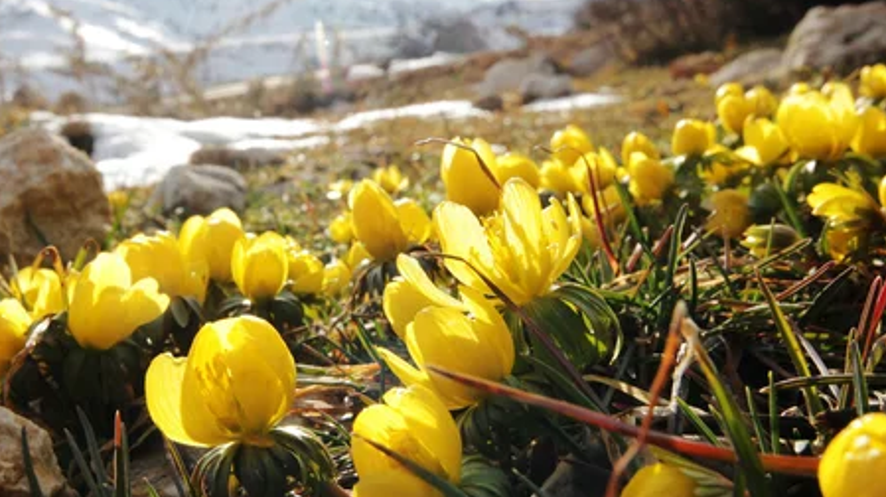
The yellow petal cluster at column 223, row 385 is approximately 3 cm in width.
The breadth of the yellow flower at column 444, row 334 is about 3 cm.
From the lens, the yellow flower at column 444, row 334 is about 15 cm away.
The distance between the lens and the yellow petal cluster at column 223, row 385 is 16 cm.
